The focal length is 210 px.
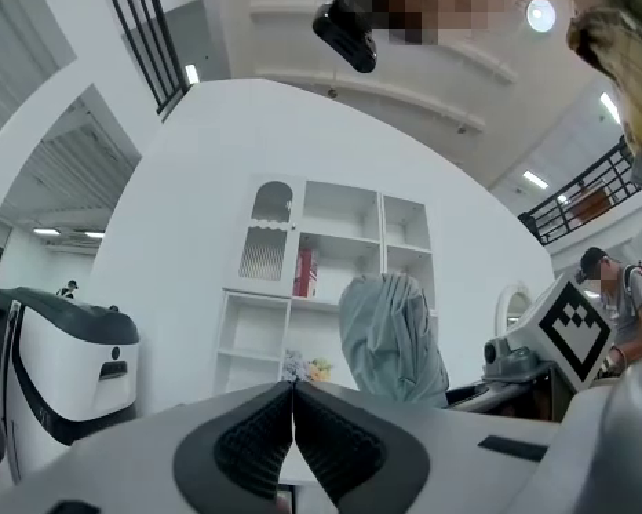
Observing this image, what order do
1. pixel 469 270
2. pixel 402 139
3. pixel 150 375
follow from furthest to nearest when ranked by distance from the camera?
pixel 402 139
pixel 469 270
pixel 150 375

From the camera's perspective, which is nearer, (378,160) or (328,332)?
(328,332)

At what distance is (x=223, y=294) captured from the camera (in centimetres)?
79.1

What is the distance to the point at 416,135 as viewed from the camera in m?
4.30

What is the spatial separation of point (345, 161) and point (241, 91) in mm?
1456

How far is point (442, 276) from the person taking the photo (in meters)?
1.29

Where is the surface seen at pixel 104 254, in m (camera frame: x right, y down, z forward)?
(-1.476, -0.067, 0.987)

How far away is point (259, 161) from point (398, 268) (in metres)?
1.18

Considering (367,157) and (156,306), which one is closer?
(156,306)

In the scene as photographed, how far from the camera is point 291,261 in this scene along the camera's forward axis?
88.3 cm

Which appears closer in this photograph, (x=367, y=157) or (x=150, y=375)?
(x=150, y=375)

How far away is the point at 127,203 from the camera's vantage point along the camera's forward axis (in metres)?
1.16

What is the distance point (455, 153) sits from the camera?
4.43m

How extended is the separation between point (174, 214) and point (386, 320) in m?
1.48

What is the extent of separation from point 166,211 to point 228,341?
1.00 m

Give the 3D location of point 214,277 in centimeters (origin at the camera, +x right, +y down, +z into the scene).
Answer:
(-59.0, 10.7, 105.4)

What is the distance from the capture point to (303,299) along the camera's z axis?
84.1cm

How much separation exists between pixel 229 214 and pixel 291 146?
2.438 ft

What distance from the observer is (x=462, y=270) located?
1.34 meters

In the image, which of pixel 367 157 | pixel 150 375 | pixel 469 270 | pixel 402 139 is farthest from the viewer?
pixel 402 139

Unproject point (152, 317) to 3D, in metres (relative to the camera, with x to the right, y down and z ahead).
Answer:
(-0.940, 0.325, 0.904)

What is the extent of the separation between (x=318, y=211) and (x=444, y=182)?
1.17m

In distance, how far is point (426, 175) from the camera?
1.64 m
